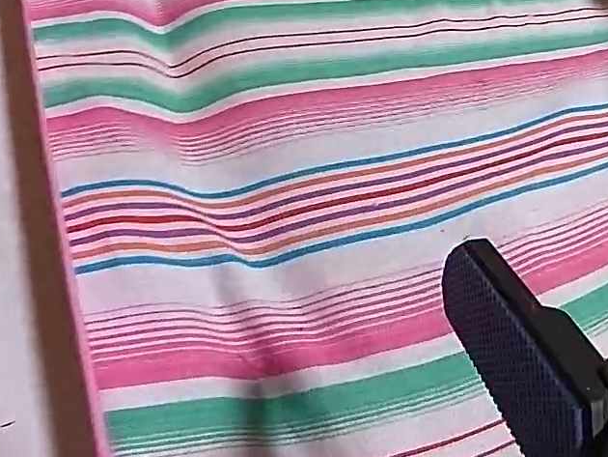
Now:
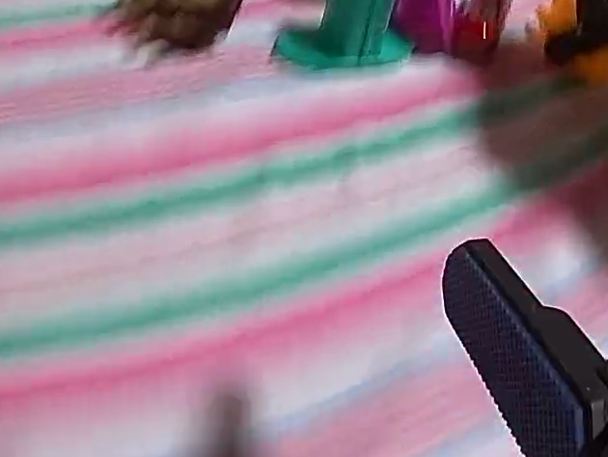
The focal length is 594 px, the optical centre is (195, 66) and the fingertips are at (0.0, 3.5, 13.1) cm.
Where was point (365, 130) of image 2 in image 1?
out of view
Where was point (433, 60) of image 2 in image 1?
out of view
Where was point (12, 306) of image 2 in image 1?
[262, 56]
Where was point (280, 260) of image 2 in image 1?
[453, 49]
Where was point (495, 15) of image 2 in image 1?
out of view
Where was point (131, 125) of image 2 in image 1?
out of view
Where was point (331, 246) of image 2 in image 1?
[488, 44]
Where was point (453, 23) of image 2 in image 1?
out of view
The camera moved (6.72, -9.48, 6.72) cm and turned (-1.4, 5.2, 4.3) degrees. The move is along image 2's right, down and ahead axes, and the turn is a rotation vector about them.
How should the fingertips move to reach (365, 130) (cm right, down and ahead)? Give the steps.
In image 1: out of view, so can't triangulate
Estimated depth ≈ 25.7 cm
Right of the camera ≈ 7.6 cm
Down from the camera ≈ 2.9 cm
Offset = (right, down, depth) - fingertips = (7.6, 2.9, 25.7) - (0.0, 3.5, 13.1) = (7.6, -0.6, 12.6) cm
Between the fingers? no
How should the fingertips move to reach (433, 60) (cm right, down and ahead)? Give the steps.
In image 1: out of view, so can't triangulate
Estimated depth ≈ 29.7 cm
Right of the camera ≈ 12.6 cm
Down from the camera ≈ -0.3 cm
Offset = (right, down, depth) - fingertips = (12.6, -0.3, 29.7) - (0.0, 3.5, 13.1) = (12.6, -3.8, 16.6) cm
Between the fingers? no
